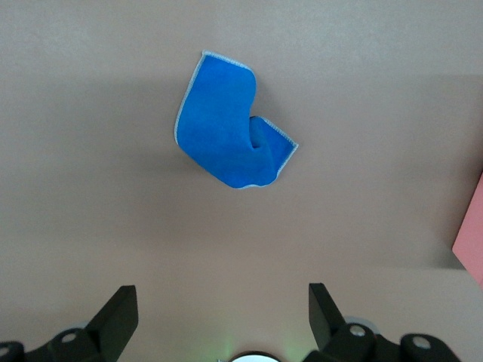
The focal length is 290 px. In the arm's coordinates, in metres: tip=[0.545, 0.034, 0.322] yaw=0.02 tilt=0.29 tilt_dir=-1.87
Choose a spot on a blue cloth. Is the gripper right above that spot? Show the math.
Blue cloth: at (244, 150)
Going straight down, the gripper lands at: (250, 156)
Offset right in the image ~ -0.007 m
Offset up in the image ~ 0.010 m
Image right, in the arm's axes = (cos(yaw), sin(yaw)) = (cos(0.02), sin(0.02)) = (1.000, 0.020)
Image up, in the arm's axes = (-sin(yaw), cos(yaw)) = (-0.020, 1.000)
Move = offset right * image right + offset up * image up = -0.007 * (1.000, 0.020) + 0.010 * (-0.020, 1.000) = (-0.007, 0.010) m
Goal = tip + move = (0.545, 0.034) + (-0.007, 0.010) = (0.538, 0.044) m
Length of the move = sqrt((-0.007)**2 + 0.010**2) = 0.012 m
Lined up (within 0.02 m)? 0.012 < 0.02, so yes
